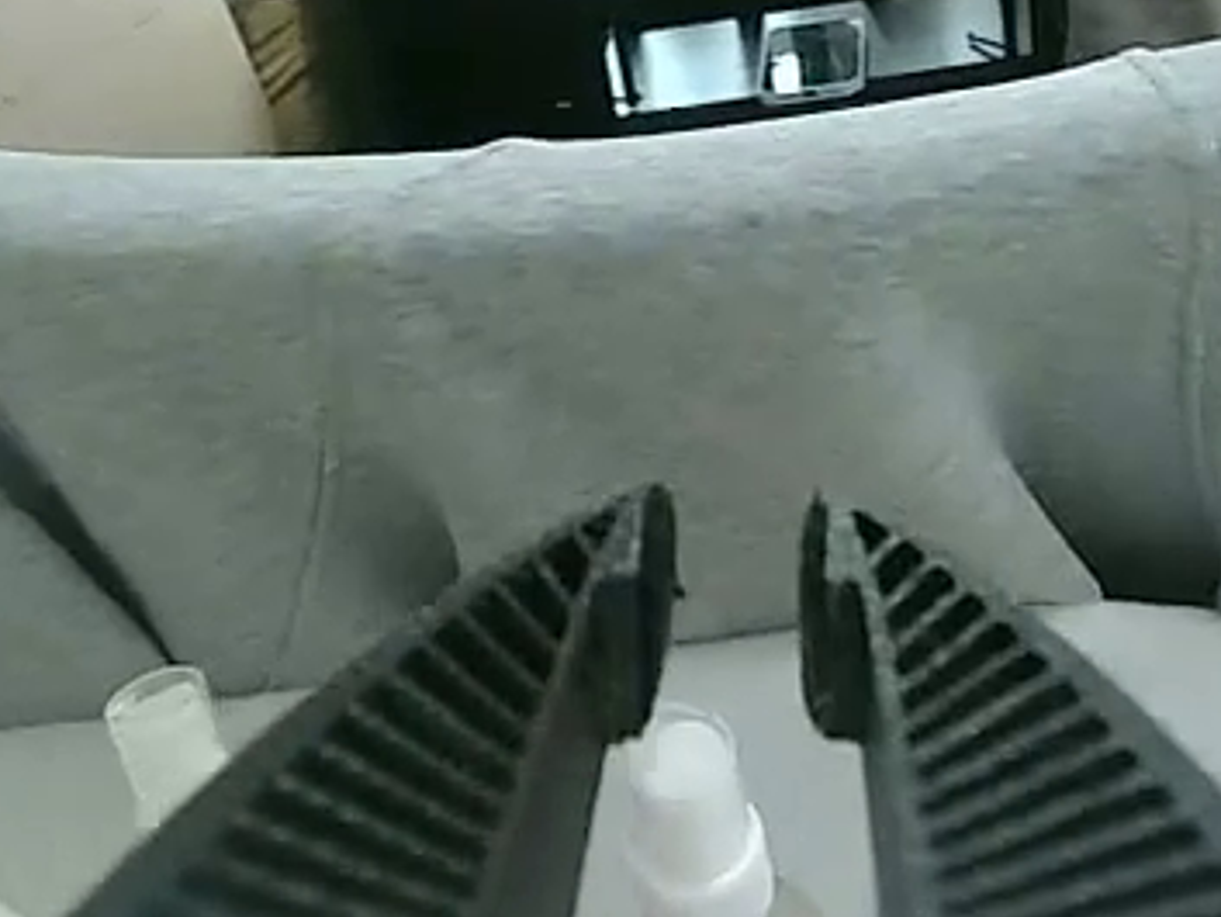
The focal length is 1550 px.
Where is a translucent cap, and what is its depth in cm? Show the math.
Location: (703, 863)
Edges: (629, 831), (757, 826)
Size in the image = √((757 − 629)² + (831 − 826)²) = 128 px
Real size ≈ 2.1 cm
Distance = focal length × real size / size in the image = 1550 × 2.1 / 128 = 25.4 cm
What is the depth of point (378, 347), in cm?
41.4
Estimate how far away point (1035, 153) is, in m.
0.385
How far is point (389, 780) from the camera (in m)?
0.095
